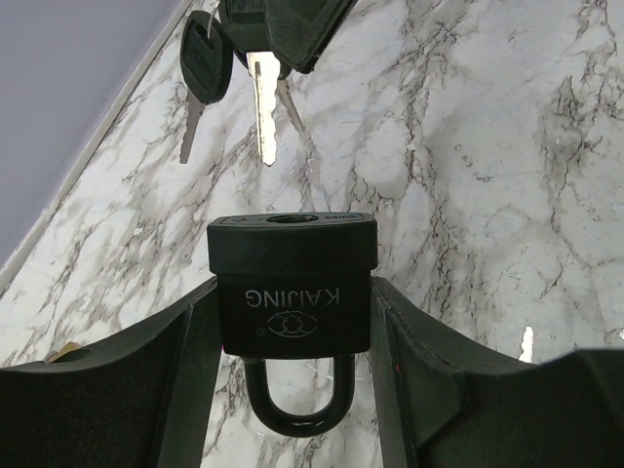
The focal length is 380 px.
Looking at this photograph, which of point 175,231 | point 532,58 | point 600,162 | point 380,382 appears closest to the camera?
point 380,382

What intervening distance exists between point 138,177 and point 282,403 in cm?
30.1

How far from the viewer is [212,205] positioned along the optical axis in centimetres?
37.0

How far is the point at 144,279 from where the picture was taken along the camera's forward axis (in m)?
0.36

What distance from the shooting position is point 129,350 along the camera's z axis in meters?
0.08

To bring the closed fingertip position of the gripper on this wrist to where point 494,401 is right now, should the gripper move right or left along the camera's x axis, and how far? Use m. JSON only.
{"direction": "right", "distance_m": 0.030}

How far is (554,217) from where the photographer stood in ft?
0.84

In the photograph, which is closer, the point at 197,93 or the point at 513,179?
the point at 197,93

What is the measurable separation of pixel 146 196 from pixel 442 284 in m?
0.32

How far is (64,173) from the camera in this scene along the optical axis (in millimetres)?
490

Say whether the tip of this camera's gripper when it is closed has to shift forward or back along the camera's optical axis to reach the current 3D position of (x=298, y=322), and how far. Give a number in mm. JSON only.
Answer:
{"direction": "back", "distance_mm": 23}

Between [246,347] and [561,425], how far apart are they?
10.6cm

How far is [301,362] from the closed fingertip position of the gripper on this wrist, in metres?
0.14

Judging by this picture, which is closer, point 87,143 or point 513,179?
point 513,179

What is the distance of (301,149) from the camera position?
14.22 inches

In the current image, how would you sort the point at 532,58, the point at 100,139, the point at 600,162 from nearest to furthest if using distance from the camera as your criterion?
the point at 600,162
the point at 532,58
the point at 100,139

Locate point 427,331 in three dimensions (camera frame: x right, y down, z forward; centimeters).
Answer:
(2.7, 2.2, 9.1)

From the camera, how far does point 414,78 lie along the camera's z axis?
35.0cm

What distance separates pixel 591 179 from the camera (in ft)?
0.85

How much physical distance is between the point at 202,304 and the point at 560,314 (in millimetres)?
220

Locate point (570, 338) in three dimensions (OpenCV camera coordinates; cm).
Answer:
(15.2, 5.9, 22.5)

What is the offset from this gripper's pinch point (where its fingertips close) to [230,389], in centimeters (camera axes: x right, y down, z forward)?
(-5.6, 9.4, 13.5)

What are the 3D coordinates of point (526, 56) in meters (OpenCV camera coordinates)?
(0.178, -0.154, 0.319)

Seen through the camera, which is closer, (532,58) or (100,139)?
(532,58)

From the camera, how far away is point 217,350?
12.9cm

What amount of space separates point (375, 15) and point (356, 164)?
0.631ft

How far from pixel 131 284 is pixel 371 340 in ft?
1.00
